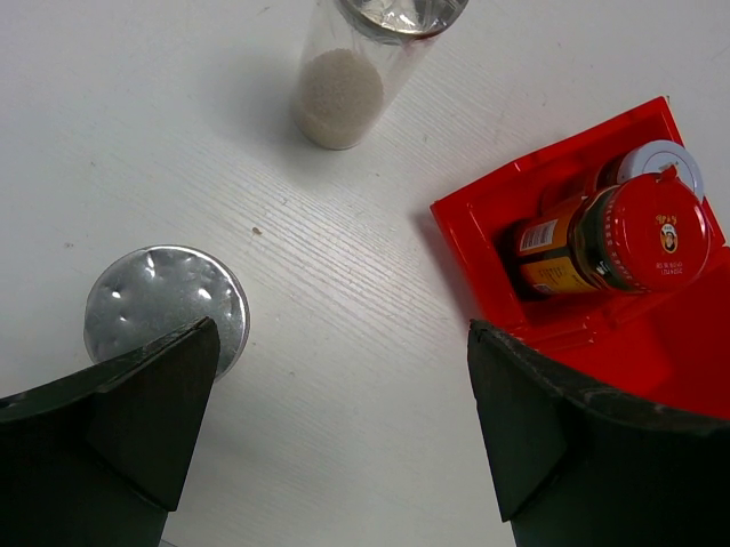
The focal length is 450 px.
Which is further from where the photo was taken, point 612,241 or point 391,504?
point 391,504

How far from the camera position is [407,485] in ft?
1.086

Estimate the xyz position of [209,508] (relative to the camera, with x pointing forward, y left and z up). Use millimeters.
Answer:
(294, 104, -157)

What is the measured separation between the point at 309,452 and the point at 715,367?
0.340 metres

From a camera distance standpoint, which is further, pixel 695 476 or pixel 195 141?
pixel 195 141

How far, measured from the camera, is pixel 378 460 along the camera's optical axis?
1.072ft

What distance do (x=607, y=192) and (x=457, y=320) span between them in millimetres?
146

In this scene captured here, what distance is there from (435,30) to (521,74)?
22.8 centimetres

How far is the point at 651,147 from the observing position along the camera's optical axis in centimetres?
29.4

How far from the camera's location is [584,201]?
10.56 inches

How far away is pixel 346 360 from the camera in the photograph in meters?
0.327

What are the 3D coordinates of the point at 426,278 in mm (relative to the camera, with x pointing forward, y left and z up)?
(349, -48, -4)

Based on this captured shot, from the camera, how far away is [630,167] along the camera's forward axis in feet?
0.954

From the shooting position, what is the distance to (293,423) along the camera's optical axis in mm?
313

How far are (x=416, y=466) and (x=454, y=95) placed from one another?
0.968 feet

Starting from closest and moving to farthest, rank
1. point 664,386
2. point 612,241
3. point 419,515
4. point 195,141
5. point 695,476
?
point 695,476
point 612,241
point 195,141
point 419,515
point 664,386

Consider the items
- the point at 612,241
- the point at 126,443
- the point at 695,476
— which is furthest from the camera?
the point at 612,241

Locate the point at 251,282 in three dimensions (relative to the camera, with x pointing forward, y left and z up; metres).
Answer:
(0.314, 0.079, -0.006)

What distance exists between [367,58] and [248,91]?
0.461 feet

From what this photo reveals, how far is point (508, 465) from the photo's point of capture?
0.354ft

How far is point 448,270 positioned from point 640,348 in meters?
0.191

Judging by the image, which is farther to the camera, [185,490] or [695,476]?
[185,490]

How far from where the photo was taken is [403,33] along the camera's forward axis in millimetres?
194
